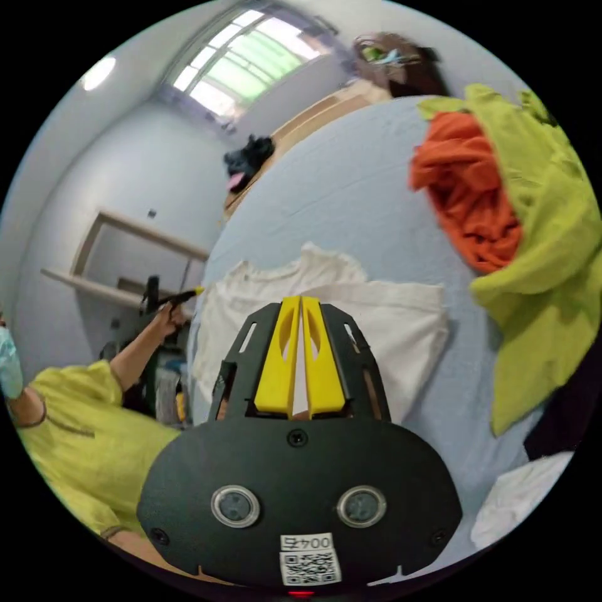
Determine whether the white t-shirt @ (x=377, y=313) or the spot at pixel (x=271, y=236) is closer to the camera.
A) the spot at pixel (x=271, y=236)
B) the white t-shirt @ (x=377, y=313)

B) the white t-shirt @ (x=377, y=313)

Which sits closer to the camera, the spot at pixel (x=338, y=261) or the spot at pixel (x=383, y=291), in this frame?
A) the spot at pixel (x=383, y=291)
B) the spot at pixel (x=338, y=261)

A) the spot at pixel (x=383, y=291)

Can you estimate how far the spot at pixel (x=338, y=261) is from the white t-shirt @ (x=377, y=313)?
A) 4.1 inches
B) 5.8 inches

A) 4.1 inches

